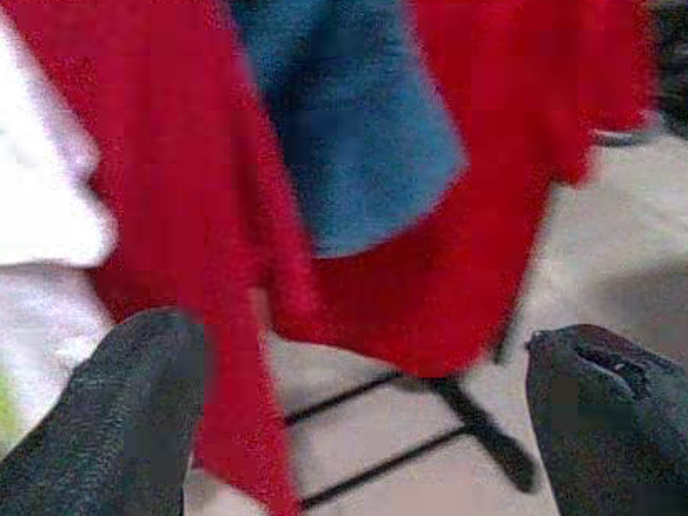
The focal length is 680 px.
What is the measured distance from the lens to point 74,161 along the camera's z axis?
432 millimetres

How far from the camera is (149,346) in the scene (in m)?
0.082

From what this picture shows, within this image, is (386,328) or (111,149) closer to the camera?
(111,149)

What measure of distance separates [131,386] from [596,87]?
57.9 cm

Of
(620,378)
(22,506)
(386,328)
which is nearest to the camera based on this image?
(22,506)

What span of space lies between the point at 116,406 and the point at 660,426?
0.183 feet

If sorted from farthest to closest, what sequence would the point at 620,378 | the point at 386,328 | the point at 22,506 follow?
the point at 386,328, the point at 620,378, the point at 22,506

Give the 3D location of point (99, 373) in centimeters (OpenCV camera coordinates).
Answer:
(-2.7, 1.3, 7.5)

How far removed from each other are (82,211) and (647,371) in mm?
402

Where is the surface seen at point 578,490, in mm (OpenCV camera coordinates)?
(29, 29, 85)

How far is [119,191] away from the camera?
455 mm

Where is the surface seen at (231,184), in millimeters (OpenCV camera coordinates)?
(-71, -46, 426)

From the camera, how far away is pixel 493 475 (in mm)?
919

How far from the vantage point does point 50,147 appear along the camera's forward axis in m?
0.411

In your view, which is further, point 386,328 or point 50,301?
point 386,328

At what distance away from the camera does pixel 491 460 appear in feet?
3.072

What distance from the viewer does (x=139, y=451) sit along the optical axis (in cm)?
6.8

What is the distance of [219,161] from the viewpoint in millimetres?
415

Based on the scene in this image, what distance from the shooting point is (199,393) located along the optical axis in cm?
9.5

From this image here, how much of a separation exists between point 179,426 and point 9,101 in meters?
0.366

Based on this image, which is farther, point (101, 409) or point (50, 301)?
point (50, 301)

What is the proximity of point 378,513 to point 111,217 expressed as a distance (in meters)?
0.582

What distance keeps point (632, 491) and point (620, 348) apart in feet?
0.064
